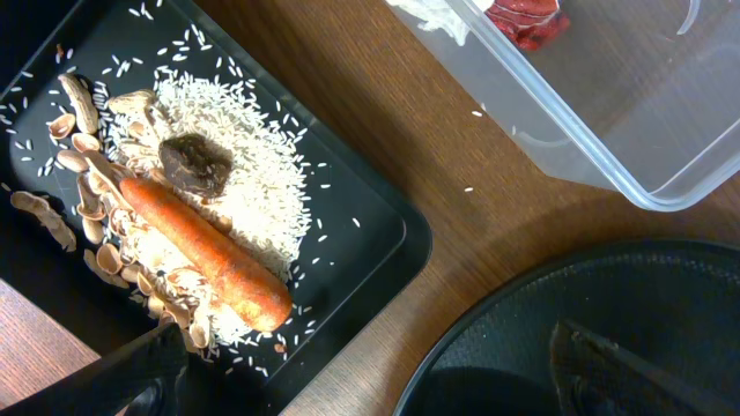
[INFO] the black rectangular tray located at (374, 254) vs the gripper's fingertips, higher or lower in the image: higher
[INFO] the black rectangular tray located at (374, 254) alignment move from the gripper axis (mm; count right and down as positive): (2, 67)
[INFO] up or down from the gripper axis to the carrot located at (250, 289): down
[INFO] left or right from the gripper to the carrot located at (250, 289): left
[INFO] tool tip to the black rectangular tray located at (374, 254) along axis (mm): 143
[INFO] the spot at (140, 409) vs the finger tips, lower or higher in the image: lower
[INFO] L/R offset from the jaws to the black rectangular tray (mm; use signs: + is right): 2
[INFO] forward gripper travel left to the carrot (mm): 107
